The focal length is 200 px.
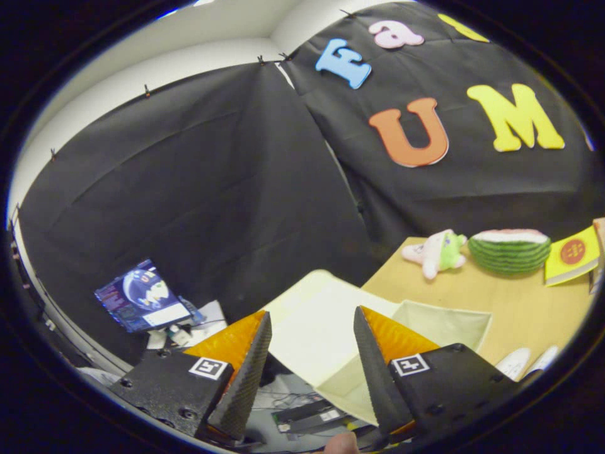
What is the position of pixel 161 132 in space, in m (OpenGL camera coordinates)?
(-0.680, 0.521, -0.688)

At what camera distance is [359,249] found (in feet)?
3.56

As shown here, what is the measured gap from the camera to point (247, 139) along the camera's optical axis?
85.7 cm

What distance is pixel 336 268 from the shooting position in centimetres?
106.4

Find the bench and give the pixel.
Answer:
[503, 296]

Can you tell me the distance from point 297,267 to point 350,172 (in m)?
0.62

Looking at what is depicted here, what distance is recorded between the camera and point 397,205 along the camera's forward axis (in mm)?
883

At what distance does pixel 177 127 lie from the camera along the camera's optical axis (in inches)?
28.11

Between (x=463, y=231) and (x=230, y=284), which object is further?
(x=230, y=284)

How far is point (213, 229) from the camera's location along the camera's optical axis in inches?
35.11

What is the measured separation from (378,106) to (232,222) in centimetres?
89.2

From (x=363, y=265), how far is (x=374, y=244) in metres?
0.15

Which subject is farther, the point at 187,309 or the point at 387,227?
the point at 387,227

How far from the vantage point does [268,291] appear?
1001 mm

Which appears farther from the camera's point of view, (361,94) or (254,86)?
(254,86)

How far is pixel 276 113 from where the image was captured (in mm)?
861

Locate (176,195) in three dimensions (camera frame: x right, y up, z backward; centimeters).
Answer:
(-57.3, 16.4, -78.7)

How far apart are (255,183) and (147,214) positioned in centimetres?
56.2
